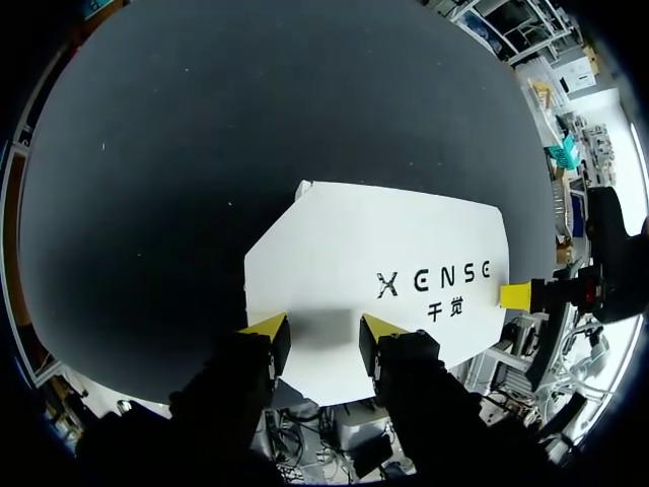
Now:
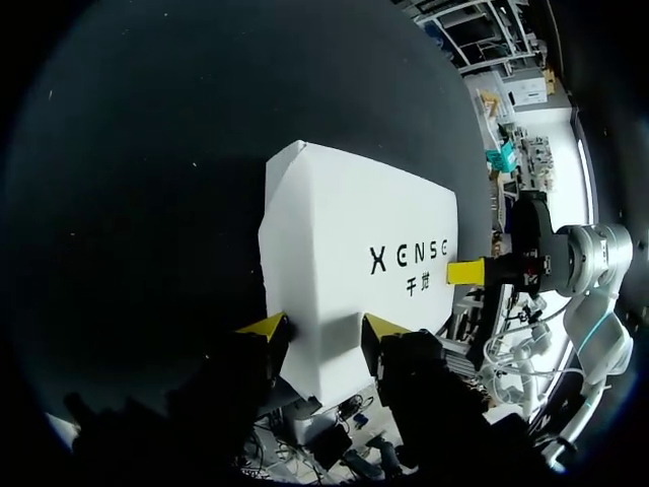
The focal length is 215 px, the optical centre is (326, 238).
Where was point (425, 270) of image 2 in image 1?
[456, 295]
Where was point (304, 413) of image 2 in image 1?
[355, 419]
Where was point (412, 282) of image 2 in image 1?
[436, 307]
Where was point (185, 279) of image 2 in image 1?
[228, 295]
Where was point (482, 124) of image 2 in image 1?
[538, 118]
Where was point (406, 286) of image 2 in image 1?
[427, 311]
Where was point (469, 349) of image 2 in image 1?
[529, 366]
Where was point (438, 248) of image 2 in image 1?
[477, 270]
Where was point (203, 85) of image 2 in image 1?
[231, 139]
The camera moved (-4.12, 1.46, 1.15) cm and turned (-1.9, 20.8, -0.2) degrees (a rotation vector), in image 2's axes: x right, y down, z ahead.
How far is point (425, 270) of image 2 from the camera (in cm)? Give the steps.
Same point in image 1: (456, 295)
Lens distortion: too large to triangulate
Depth ≈ 16.6 cm
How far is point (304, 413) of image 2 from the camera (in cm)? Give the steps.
Same point in image 1: (355, 419)
Lens distortion: too large to triangulate
Depth ≈ 69.2 cm
